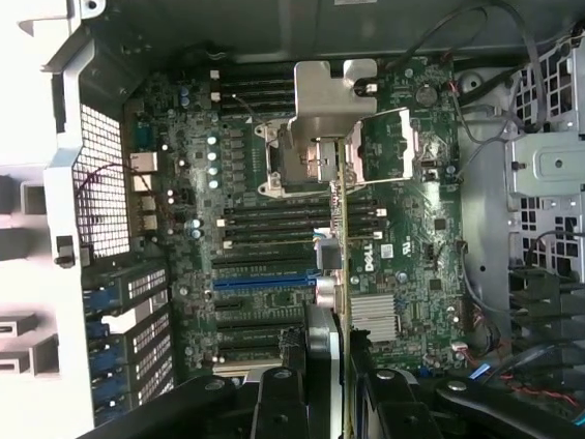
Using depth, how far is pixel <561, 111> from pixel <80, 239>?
Roughly 37.3 centimeters.
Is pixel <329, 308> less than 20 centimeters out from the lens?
Yes.
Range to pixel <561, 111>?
I'd estimate 32.8 centimeters.
